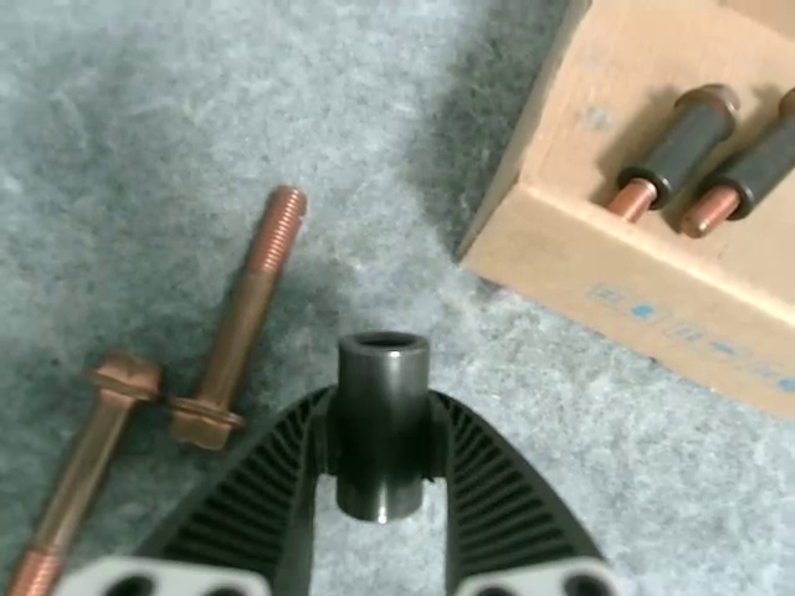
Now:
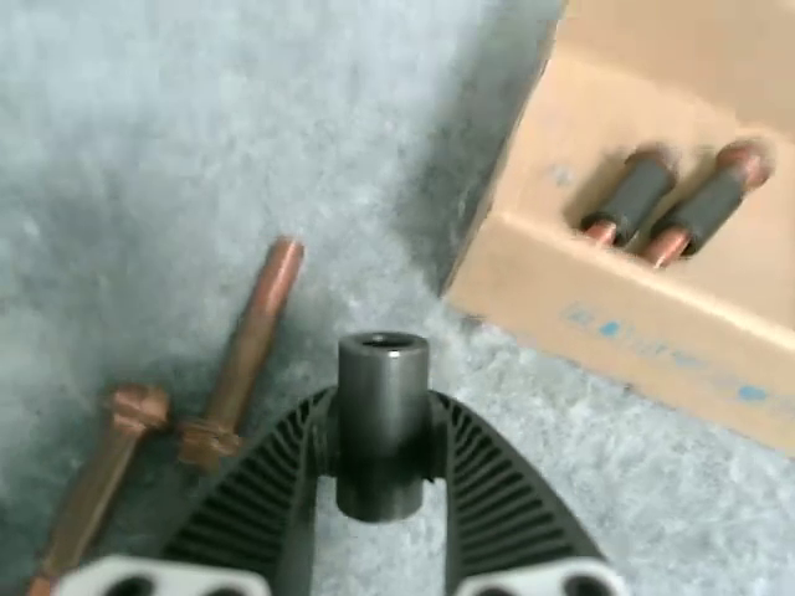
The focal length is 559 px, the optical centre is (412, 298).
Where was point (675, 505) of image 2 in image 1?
[691, 488]
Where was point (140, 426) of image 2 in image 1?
[130, 399]
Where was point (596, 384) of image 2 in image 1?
[621, 356]
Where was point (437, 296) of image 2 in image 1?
[452, 257]
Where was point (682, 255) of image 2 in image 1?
[729, 218]
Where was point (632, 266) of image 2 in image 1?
[669, 247]
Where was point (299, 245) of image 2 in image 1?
[302, 195]
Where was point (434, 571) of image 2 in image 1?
[435, 551]
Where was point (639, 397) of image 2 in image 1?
[665, 371]
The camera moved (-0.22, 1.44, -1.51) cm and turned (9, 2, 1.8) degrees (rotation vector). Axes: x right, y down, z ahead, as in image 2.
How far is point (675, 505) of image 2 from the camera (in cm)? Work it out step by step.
Same point in image 1: (691, 488)
Lens distortion: small
With the camera's turn undone = (691, 488) rotated by (-9, -2, -1.8) degrees = (692, 579)
Shift in y = 579 - 505 = 74 px
Pixels from centre = 579 - 298 = 281 px
Depth = (focal length × move down - pixels from centre × move ahead) / shift = (559 × 1.44 - 281 × (-1.51)) / 74 = (804.96 - (-424.31)) / 74 = 1229.27 / 74 = 16.6 cm
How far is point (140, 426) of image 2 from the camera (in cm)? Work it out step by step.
Same point in image 1: (130, 399)
Lens distortion: small
With the camera's turn undone = (130, 399) rotated by (-9, -2, -1.8) degrees = (97, 506)
Shift in y = 506 - 426 = 80 px
Pixels from centre = 506 - 298 = 208 px
Depth = (focal length × move down - pixels from centre × move ahead) / shift = (559 × 1.44 - 208 × (-1.51)) / 80 = (804.96 - (-314.08)) / 80 = 1119.04 / 80 = 14.0 cm
